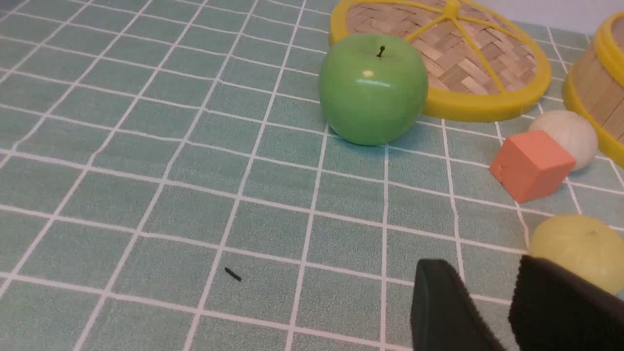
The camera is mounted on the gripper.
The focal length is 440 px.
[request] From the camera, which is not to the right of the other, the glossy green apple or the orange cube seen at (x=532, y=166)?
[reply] The glossy green apple.
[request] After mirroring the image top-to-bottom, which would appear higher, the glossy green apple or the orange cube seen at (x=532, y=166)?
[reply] The orange cube.
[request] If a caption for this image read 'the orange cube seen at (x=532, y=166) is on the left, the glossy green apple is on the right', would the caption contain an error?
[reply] Yes.
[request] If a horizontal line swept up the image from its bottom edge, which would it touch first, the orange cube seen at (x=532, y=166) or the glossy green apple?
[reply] The orange cube.
